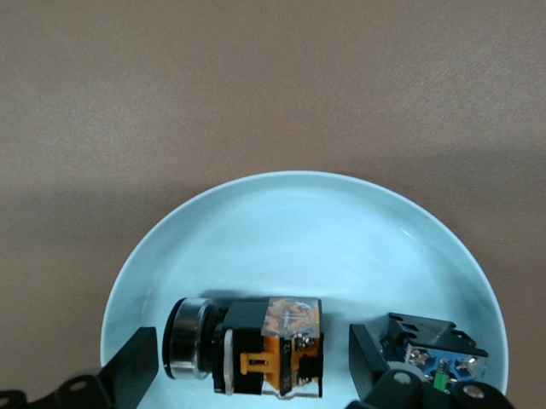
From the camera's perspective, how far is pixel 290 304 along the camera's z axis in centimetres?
15.0

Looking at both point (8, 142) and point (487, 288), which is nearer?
point (487, 288)

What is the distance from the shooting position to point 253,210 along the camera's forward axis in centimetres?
15.4

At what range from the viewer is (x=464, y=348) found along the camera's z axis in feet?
0.450

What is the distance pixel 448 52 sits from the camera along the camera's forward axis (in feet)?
0.470

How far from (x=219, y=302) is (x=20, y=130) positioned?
130 mm

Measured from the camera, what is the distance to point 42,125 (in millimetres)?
160

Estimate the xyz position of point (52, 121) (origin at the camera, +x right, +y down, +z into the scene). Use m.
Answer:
(-0.109, -0.042, 0.160)

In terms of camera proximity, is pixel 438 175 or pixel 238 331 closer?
pixel 238 331

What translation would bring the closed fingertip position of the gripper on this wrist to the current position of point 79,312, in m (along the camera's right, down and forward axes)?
(-0.094, -0.007, 0.009)

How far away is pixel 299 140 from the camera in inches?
6.03

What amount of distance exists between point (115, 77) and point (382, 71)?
12.3 cm

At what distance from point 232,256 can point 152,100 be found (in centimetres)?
8.3

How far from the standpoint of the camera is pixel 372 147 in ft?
0.497

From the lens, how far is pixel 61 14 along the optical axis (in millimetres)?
152

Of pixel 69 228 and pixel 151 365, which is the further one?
pixel 69 228

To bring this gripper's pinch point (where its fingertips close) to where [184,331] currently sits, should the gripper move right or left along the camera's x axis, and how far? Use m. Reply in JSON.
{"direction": "left", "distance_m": 0.027}

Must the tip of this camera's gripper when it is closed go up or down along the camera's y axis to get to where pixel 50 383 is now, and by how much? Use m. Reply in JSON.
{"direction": "down", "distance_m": 0.034}

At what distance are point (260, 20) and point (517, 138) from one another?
0.127 m

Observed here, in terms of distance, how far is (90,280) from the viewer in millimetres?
171

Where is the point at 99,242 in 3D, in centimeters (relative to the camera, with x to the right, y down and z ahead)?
(-9.0, 1.7, 16.7)

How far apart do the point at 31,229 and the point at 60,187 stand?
2.9 cm

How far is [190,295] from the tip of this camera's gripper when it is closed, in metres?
0.037

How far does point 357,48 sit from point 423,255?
98mm

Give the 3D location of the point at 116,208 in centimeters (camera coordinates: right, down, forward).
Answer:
(-7.9, 0.0, 16.4)
